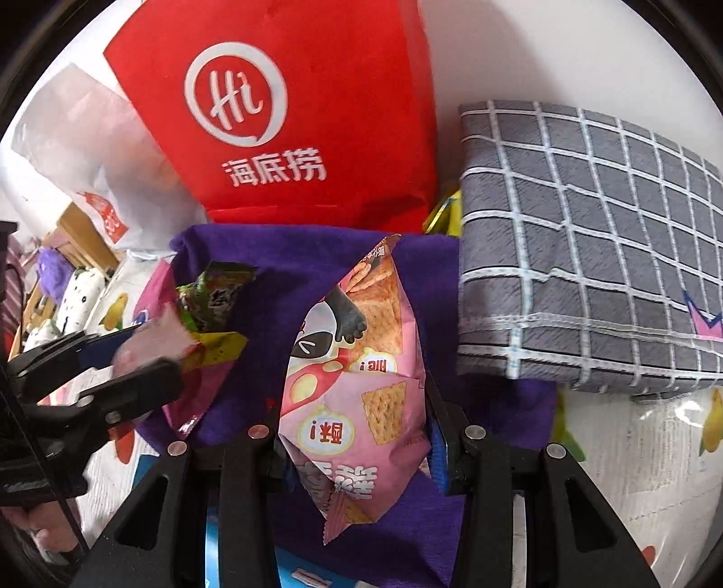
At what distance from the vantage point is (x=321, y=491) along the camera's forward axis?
7.3 centimetres

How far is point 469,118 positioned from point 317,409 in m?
0.24

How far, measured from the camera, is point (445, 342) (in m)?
0.17

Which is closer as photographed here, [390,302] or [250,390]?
[390,302]

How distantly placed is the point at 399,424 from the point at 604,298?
140mm

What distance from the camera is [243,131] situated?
14.9 centimetres

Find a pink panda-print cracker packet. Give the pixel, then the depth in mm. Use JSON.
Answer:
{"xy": [357, 385], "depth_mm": 78}

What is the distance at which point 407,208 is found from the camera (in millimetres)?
189

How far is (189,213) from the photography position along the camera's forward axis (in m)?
0.26

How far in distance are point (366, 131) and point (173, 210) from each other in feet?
0.80

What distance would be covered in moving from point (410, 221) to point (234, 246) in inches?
6.74

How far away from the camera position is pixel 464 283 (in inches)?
5.94

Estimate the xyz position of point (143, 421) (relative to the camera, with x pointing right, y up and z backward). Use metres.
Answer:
(-0.183, -0.093, -0.158)

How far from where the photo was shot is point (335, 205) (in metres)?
0.20

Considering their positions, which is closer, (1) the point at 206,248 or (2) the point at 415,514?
(2) the point at 415,514

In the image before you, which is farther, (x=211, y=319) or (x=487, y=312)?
(x=211, y=319)

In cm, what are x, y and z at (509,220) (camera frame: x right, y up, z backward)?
(8.4, 5.2, -14.5)

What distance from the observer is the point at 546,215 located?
0.14 meters
